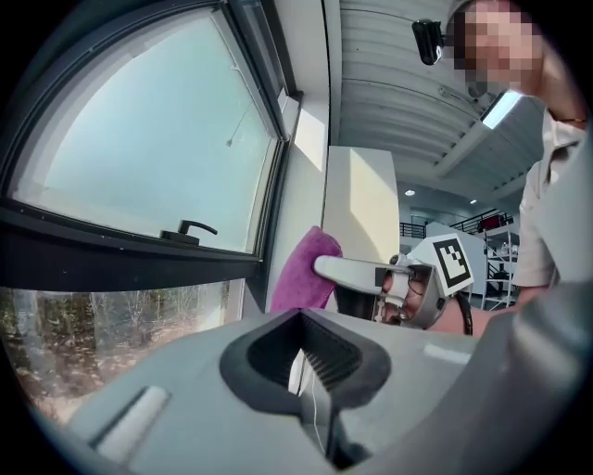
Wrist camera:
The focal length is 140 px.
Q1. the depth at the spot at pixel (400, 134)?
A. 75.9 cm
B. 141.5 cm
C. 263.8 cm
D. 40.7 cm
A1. B

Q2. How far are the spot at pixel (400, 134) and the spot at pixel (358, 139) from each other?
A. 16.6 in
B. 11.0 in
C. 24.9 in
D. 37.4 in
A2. C

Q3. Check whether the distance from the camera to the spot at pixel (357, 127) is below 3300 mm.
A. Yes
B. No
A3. A

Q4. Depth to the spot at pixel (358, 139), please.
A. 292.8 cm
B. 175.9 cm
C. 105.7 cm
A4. B

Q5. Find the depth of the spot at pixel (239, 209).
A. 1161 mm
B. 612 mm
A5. B

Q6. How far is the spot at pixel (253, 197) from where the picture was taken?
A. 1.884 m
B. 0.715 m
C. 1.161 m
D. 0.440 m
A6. B

